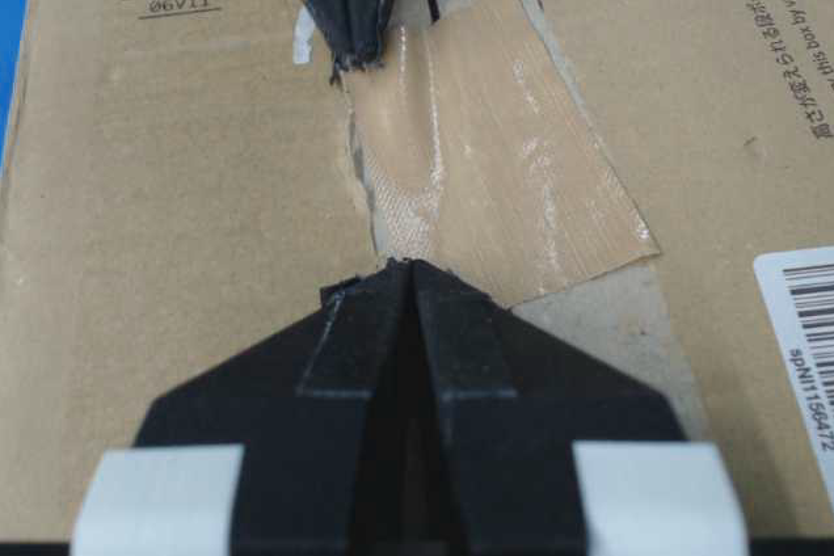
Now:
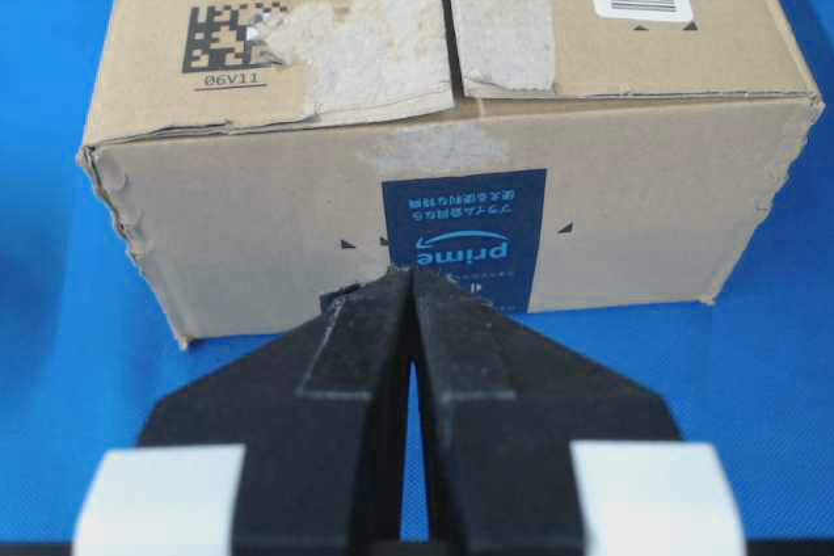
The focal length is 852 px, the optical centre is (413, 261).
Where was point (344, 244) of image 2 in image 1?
out of view
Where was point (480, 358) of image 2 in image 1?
on the gripper
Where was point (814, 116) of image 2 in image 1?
out of view
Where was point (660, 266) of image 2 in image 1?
out of view
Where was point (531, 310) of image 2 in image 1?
out of view
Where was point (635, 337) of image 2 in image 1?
out of view
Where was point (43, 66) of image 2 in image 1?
out of view
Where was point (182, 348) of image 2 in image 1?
out of view
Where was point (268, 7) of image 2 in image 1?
out of view
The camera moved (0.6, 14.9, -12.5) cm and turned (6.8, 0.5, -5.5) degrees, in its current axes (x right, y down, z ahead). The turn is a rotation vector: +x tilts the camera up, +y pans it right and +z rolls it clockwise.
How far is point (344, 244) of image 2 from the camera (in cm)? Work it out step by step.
In image 1: out of view, so can't triangulate
Depth by eye ≈ 27.6 cm
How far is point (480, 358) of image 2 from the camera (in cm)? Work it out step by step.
In image 1: it moves with the camera, so can't triangulate
Depth by eye ≈ 10.3 cm
